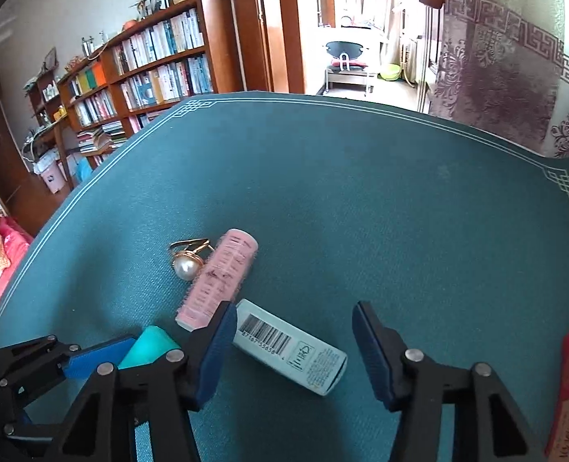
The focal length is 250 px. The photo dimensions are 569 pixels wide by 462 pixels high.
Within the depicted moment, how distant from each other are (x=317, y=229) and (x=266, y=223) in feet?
0.136

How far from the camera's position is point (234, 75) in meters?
1.057

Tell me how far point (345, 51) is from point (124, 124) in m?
2.281

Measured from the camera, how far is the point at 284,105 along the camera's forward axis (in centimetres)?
35.0

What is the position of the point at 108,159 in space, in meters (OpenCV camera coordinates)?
(-0.307, -0.129, 0.348)

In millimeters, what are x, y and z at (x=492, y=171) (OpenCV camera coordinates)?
(238, -73, 212)

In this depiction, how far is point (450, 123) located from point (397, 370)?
36.6cm

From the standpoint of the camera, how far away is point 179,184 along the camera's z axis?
253 millimetres

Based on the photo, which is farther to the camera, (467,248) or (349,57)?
(349,57)

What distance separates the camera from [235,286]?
0.482 ft

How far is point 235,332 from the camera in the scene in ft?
0.374

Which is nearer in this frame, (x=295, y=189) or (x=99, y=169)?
(x=295, y=189)

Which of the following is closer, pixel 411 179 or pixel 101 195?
pixel 411 179

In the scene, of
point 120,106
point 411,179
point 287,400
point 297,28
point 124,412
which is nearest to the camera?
point 124,412

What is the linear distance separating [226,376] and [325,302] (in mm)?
76

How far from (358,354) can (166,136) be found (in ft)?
1.280

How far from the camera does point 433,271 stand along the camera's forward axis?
0.151 meters

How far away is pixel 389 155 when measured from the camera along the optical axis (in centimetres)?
24.0

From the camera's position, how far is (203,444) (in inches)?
3.85

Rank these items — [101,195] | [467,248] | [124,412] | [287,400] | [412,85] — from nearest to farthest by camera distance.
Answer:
1. [124,412]
2. [287,400]
3. [467,248]
4. [101,195]
5. [412,85]

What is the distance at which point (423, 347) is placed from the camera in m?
0.120

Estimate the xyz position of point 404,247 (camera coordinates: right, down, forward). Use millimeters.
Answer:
(86, 11, 168)

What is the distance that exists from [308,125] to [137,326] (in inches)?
11.21
